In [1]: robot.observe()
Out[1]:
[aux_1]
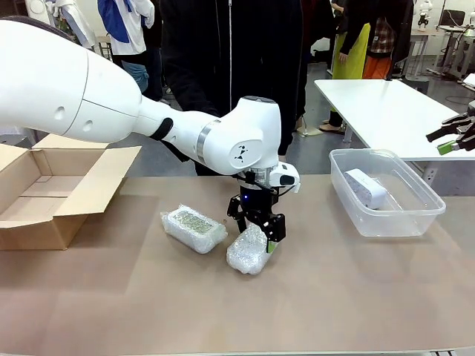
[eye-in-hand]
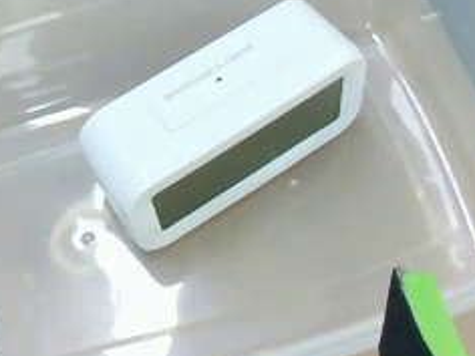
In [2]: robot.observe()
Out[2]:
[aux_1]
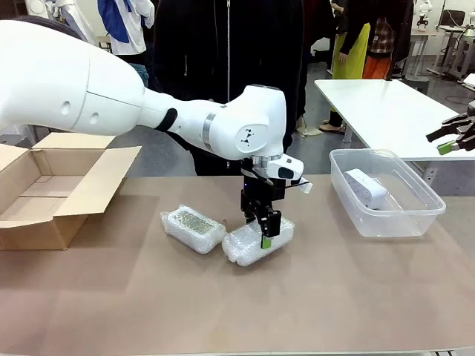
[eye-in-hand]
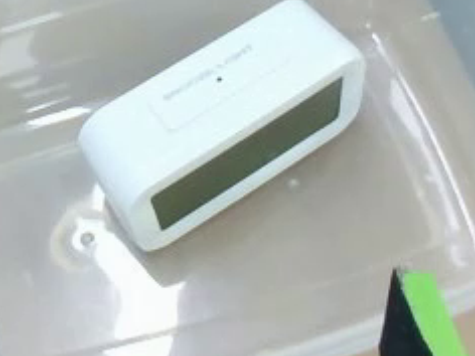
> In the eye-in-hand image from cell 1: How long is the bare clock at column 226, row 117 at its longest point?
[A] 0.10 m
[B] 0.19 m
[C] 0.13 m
C
